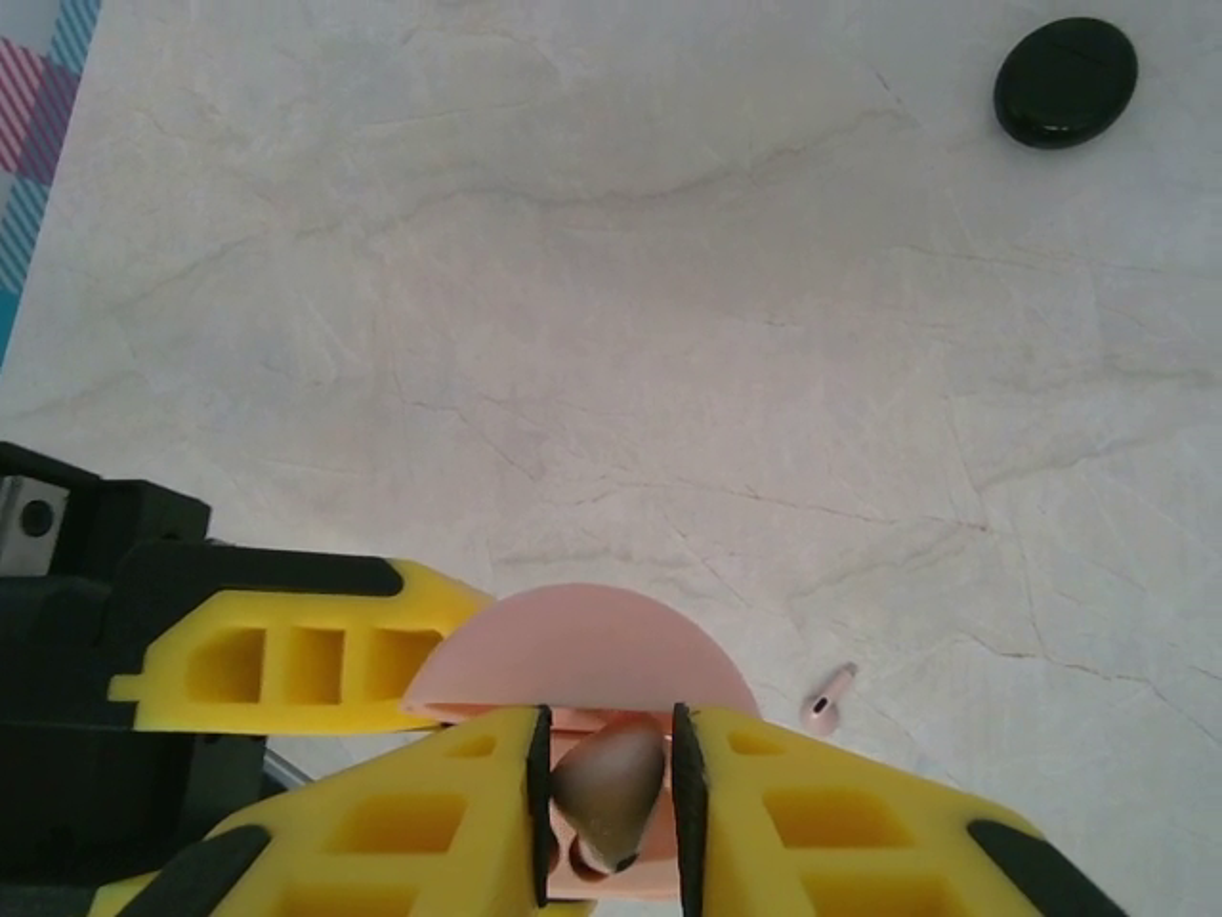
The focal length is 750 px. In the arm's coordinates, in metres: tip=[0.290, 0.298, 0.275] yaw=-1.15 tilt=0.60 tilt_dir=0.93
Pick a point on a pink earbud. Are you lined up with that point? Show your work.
Pink earbud: pixel (611, 805)
Going straight down, the gripper lands at: (614, 744)
Offset right in the image ≈ 0.002 m
Offset up in the image ≈ -0.005 m
Image right, in the arm's axes = (cos(yaw), sin(yaw)) = (cos(-1.15), sin(-1.15)) = (0.408, -0.913)
Image up, in the arm's axes = (-sin(yaw), cos(yaw)) = (0.913, 0.408)
Move = offset right · image right + offset up · image up = 0.002 · (0.408, -0.913) + (-0.005) · (0.913, 0.408) = (-0.004, -0.004) m
New position = tip + move = (0.290, 0.298) + (-0.004, -0.004) = (0.286, 0.294) m
Length of the move = √((-0.004)² + (-0.004)²) = 0.006 m
Lined up (within 0.02 m)? 0.006 < 0.02, so yes
